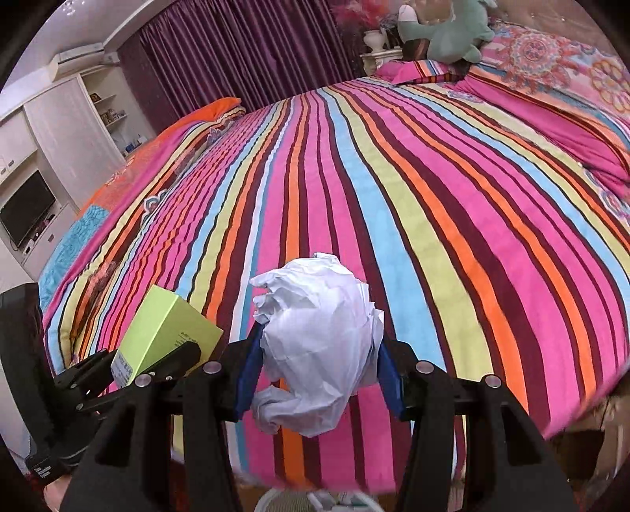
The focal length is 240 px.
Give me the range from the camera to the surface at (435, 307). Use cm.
approx. 17.2cm
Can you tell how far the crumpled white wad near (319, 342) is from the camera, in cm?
approx. 8.4cm
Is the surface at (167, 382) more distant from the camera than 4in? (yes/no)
no
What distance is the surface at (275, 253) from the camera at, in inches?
approx. 10.8in
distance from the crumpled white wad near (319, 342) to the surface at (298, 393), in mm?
approx. 28mm
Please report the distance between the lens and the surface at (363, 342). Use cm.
approx. 9.1cm
